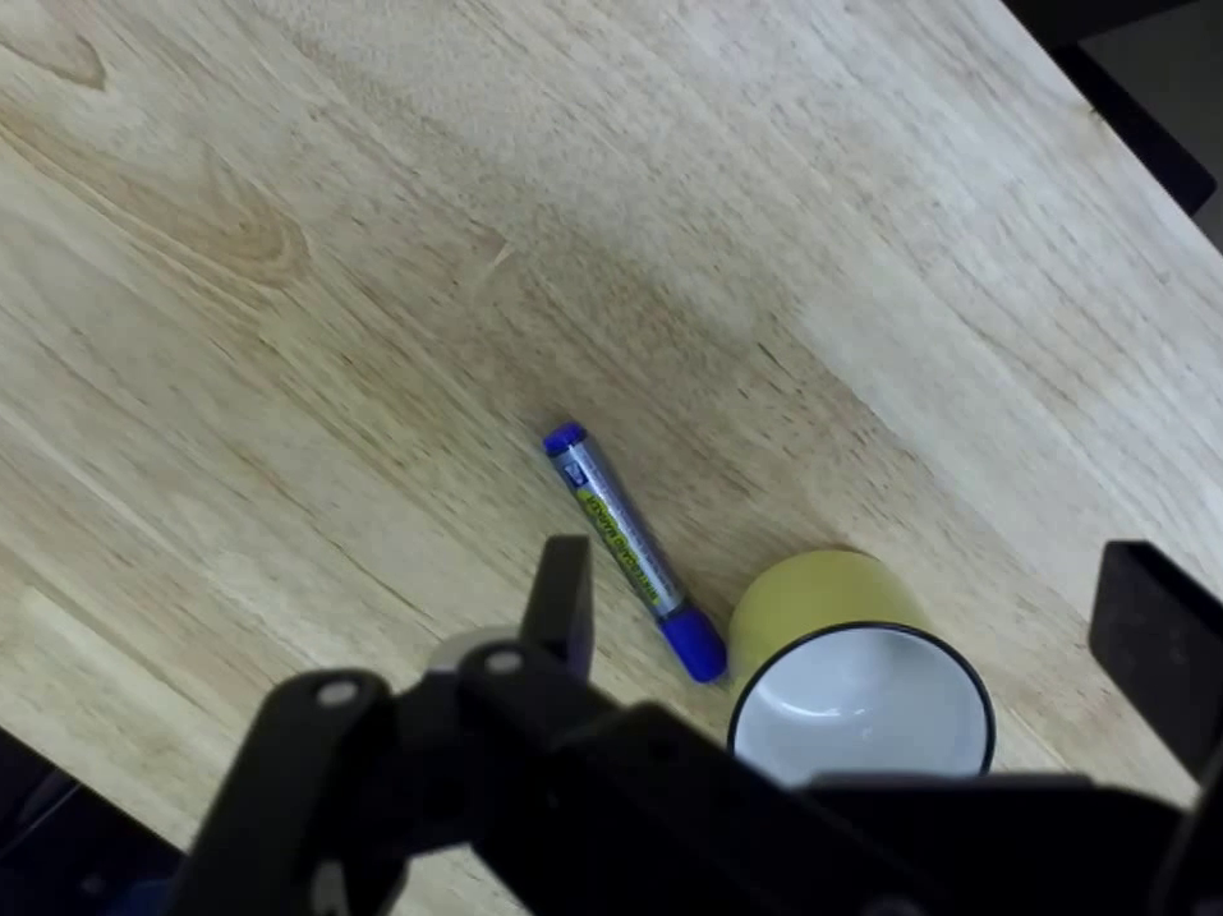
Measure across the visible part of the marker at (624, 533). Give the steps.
True span ≈ 12.8 cm
Opposite edges: (558, 428), (716, 677)
Span in the image = √((716 - 558)² + (677 - 428)²) = 295 px
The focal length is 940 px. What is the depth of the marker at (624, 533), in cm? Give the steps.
Distance = focal length × true span / span in the image = 940 × 12.8 / 295 = 40.8 cm
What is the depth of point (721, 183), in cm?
36.2
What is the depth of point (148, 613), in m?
0.413
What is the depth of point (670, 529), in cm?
40.3
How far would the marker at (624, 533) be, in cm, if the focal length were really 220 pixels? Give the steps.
Distance = focal length × true span / span in the image = 220 × 12.8 / 295 = 9.5 cm
